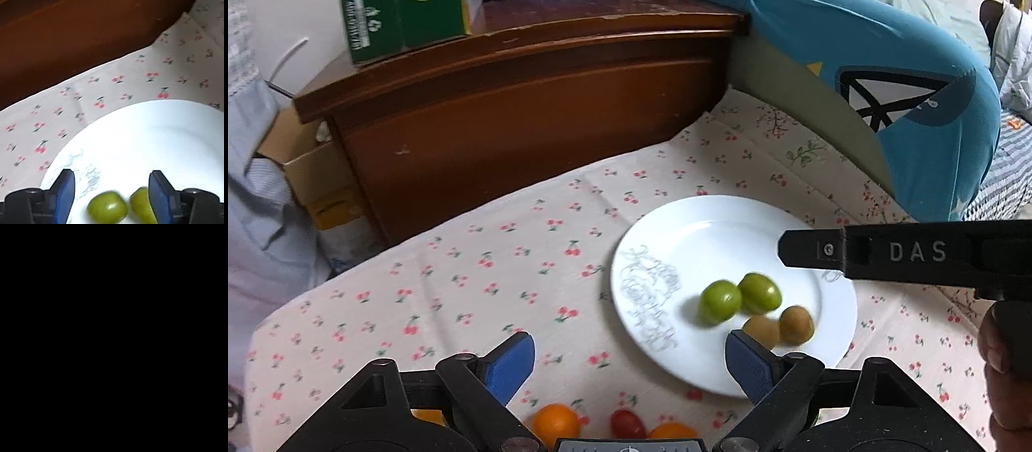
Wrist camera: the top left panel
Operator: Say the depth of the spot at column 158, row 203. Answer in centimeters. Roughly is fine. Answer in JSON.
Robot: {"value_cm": 11}
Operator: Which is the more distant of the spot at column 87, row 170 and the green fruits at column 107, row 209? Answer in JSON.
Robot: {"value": "spot at column 87, row 170"}
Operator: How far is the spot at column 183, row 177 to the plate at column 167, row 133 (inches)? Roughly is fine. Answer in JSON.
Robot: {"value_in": 2}
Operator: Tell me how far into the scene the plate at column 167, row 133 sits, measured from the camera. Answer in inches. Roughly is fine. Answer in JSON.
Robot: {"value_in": 12}
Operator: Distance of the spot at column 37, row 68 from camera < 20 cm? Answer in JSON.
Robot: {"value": false}
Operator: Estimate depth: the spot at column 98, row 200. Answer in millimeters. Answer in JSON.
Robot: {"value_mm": 244}
